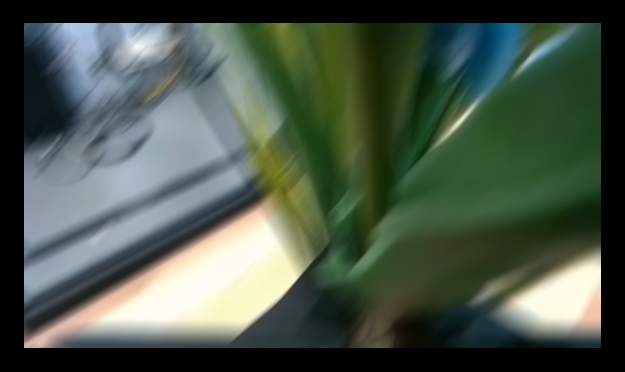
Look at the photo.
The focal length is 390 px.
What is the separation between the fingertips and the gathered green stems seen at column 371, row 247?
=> 38 mm
